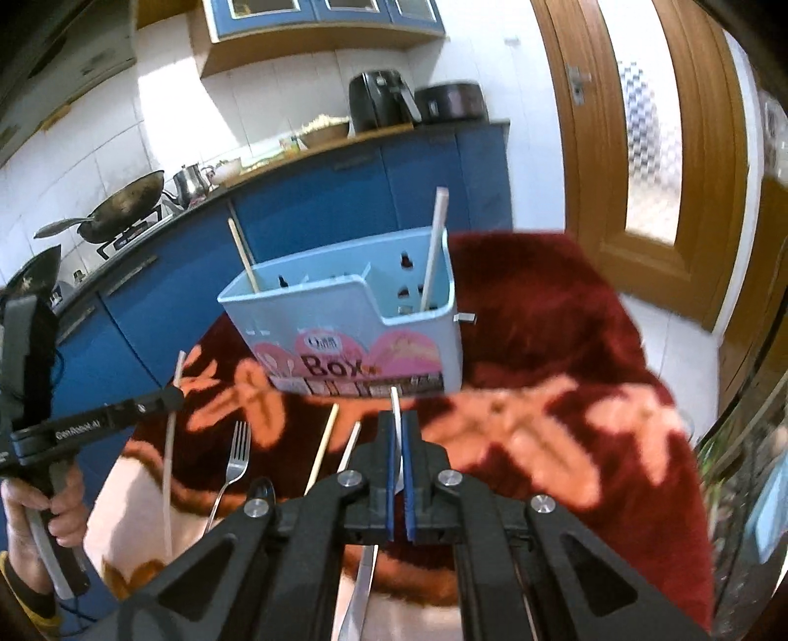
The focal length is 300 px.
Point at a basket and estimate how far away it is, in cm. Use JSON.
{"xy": [335, 321], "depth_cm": 20.6}
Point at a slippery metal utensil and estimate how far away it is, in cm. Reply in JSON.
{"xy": [242, 437], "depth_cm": 23.9}
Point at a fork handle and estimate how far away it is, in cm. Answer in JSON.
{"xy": [225, 486], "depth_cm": 20.2}
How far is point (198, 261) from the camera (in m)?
0.570
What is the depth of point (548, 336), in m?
0.257
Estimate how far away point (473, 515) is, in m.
0.063
